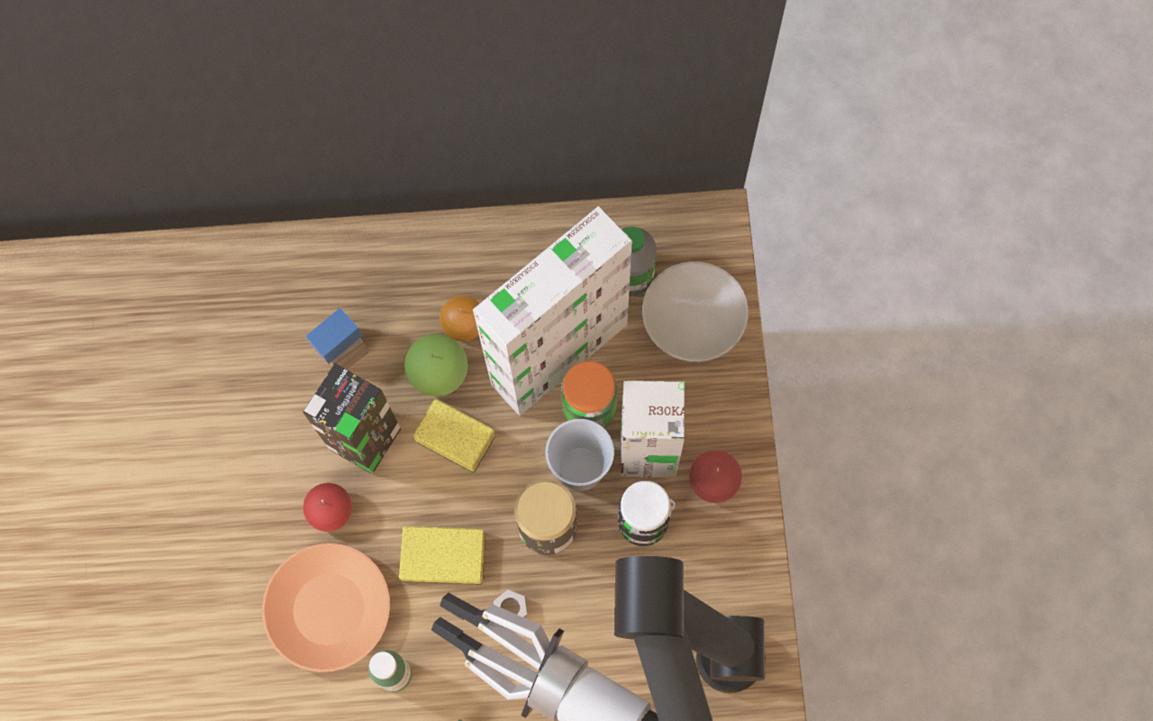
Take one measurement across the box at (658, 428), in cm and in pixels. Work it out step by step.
Real size ≈ 7.2 cm
Opposite edges: (622, 428), (684, 429)
Apparent size = sqrt((684 - 622)^2 + (429 - 428)^2) = 62 px
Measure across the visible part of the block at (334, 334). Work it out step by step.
Real size ≈ 5.8 cm
Opposite edges: (316, 350), (352, 320)
Apparent size = sqrt((352 - 316)^2 + (350 - 320)^2) = 47 px
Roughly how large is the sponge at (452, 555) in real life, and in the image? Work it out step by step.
Real size ≈ 10.3 cm
Opposite edges: (401, 553), (483, 557)
Apparent size = sqrt((483 - 401)^2 + (557 - 553)^2) = 82 px
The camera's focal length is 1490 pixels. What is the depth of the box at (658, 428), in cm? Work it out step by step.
Depth = focal length * real size / apparent size = 1490 * 7.2 / 62 = 173.0 cm
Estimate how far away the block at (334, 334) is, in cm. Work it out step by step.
Depth = focal length * real size / apparent size = 1490 * 5.8 / 47 = 183.9 cm
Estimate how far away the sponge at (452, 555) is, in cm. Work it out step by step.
Depth = focal length * real size / apparent size = 1490 * 10.3 / 82 = 187.2 cm
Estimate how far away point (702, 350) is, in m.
1.941
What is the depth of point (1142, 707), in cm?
260.2
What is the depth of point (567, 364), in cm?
190.1
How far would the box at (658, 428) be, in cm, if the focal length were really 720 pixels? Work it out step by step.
Depth = focal length * real size / apparent size = 720 * 7.2 / 62 = 83.6 cm
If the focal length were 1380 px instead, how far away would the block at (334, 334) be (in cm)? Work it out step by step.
Depth = focal length * real size / apparent size = 1380 * 5.8 / 47 = 170.3 cm
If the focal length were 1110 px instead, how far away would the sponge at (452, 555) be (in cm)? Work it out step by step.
Depth = focal length * real size / apparent size = 1110 * 10.3 / 82 = 139.4 cm
